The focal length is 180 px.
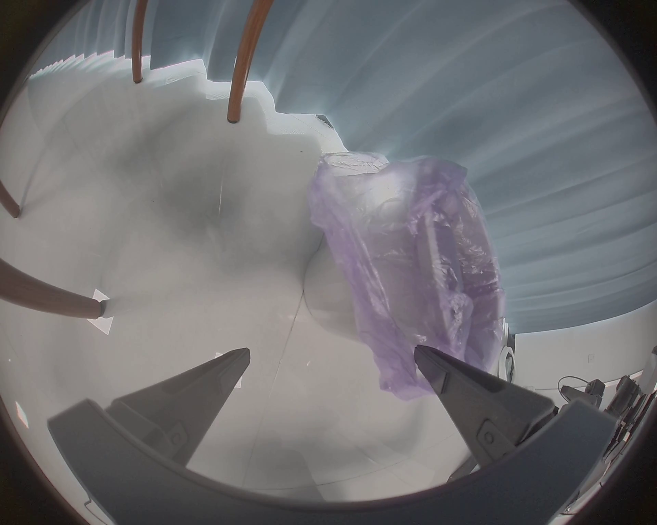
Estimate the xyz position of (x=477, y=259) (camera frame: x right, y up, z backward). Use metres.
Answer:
(0.214, 0.007, -0.207)

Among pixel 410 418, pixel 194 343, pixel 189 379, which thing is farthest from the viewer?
pixel 410 418

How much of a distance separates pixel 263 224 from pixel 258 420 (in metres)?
0.32

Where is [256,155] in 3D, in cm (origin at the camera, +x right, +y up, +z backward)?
(-14.2, 21.5, -30.4)

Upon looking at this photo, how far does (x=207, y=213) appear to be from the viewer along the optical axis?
0.24m

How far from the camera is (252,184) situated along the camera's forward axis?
11.40 inches

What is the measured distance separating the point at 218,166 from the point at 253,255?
7.11 inches

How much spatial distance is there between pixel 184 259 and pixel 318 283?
0.660ft

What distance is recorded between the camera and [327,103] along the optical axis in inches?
13.32

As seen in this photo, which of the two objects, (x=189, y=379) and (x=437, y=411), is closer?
(x=189, y=379)

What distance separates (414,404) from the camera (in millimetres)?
364

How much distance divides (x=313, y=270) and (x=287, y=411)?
0.23m

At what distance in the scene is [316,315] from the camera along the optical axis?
0.28 meters

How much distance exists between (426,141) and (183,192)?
0.53 metres

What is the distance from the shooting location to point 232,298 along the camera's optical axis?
0.23m

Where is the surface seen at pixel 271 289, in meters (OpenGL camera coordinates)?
(-0.088, -0.041, -0.269)

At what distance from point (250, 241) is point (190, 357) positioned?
7.57 inches

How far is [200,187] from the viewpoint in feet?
0.79

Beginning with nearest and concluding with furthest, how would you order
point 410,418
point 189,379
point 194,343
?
point 189,379 < point 194,343 < point 410,418

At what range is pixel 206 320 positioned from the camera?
20.9 centimetres

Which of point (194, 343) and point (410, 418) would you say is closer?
point (194, 343)

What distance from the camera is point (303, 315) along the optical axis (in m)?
0.28

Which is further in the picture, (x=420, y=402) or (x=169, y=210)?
(x=420, y=402)
